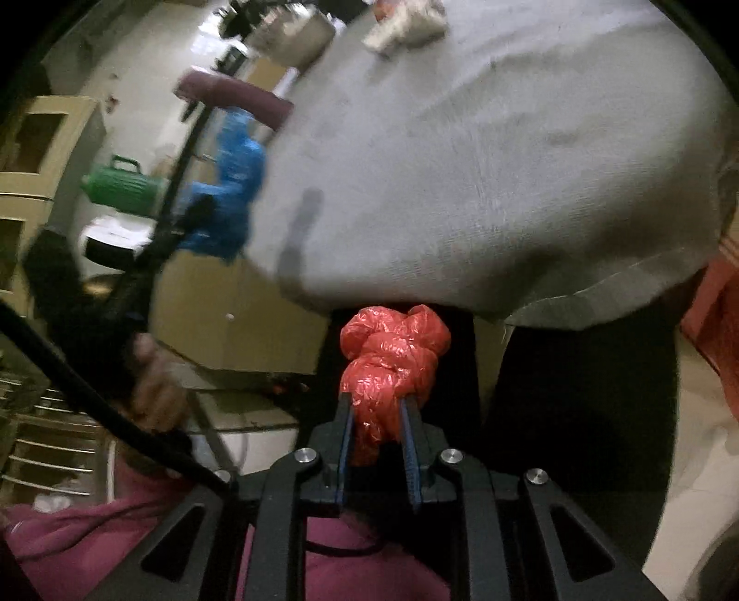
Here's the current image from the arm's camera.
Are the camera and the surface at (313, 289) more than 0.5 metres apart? no
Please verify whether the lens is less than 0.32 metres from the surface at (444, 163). yes
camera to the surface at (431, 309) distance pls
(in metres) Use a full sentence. The distance from the camera to the surface at (431, 309) is 0.16 metres.
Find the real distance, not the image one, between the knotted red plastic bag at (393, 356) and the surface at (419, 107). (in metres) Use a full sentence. The segment joining the knotted red plastic bag at (393, 356) and the surface at (419, 107) has a length of 0.18 metres.
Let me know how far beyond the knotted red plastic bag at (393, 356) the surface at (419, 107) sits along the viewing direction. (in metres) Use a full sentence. The additional distance from the camera to the surface at (419, 107), beyond the knotted red plastic bag at (393, 356), is 0.03 metres.
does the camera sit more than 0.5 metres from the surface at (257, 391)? yes
